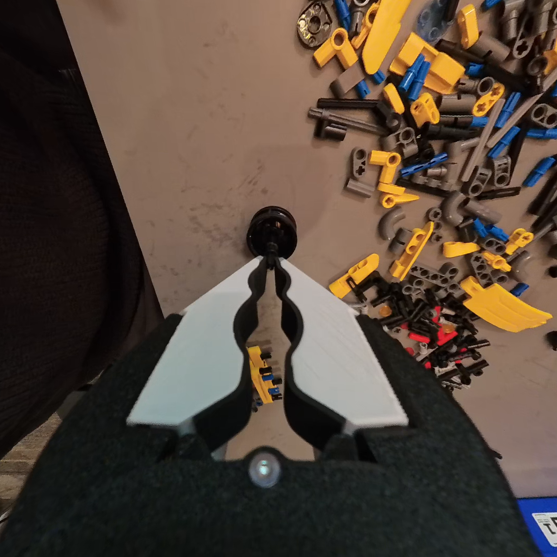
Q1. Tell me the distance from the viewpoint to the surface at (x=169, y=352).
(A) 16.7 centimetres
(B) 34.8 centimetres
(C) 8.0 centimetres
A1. (C) 8.0 centimetres

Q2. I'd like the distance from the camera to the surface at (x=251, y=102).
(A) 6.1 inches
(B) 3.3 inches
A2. (A) 6.1 inches

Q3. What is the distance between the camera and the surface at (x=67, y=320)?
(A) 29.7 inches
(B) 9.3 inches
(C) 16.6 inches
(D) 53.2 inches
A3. (B) 9.3 inches

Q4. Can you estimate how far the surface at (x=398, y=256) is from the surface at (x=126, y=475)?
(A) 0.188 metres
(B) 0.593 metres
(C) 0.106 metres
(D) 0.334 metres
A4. (A) 0.188 metres

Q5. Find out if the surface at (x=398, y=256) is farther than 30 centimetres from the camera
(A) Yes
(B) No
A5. (B) No

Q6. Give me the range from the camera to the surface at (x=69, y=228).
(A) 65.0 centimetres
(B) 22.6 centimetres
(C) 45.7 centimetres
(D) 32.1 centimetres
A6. (B) 22.6 centimetres

